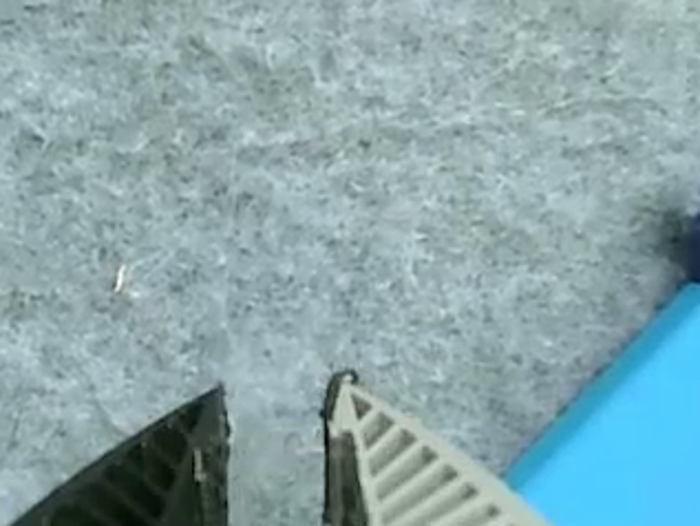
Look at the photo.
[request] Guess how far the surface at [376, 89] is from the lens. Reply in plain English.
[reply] Roughly 0.133 m.
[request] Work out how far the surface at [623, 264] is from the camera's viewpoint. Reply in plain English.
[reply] It's 0.139 m away.
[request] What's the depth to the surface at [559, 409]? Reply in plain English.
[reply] 0.142 m.
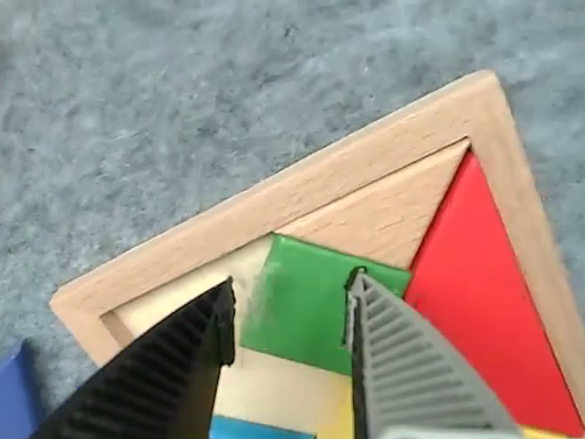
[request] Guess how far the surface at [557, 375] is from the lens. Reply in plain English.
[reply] Roughly 0.147 m.
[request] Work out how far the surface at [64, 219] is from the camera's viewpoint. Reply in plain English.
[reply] It's 0.134 m away.
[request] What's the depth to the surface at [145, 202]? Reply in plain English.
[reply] 0.132 m.
